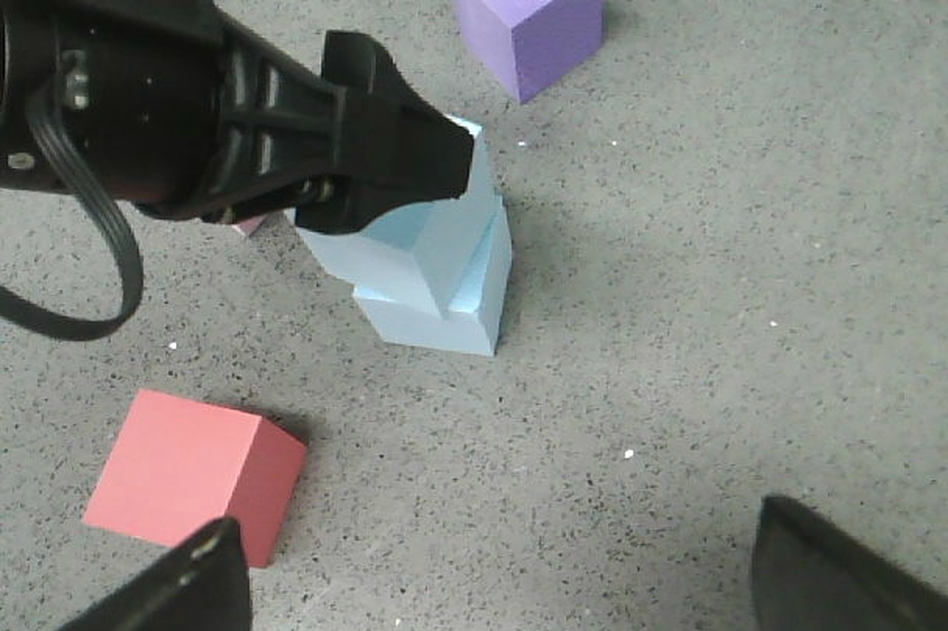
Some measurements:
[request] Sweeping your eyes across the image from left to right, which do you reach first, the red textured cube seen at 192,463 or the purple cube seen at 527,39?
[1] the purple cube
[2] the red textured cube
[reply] 2
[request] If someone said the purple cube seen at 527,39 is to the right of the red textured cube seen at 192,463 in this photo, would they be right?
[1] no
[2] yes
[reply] 2
